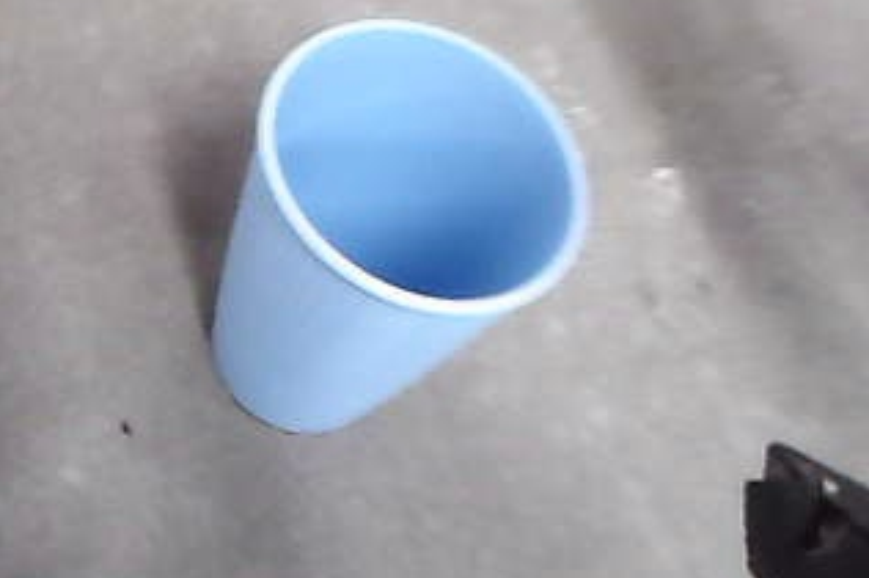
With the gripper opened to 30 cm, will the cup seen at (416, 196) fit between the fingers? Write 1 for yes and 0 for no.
1
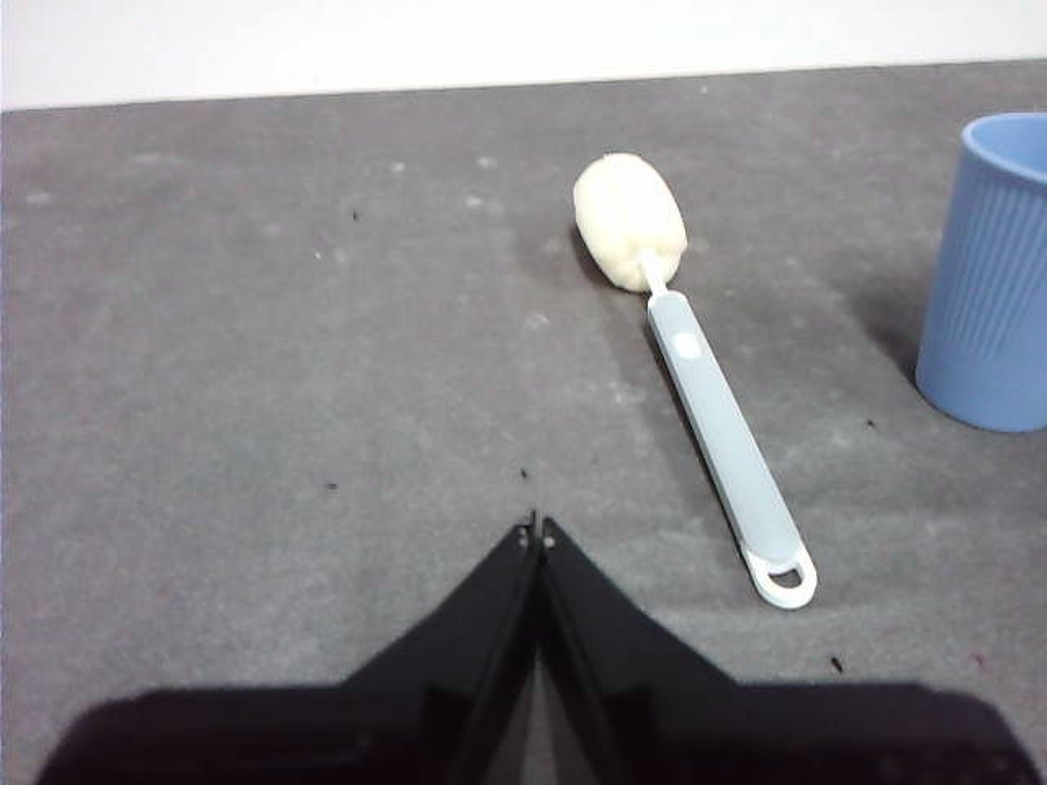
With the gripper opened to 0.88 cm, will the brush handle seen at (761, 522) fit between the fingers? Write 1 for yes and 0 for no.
0
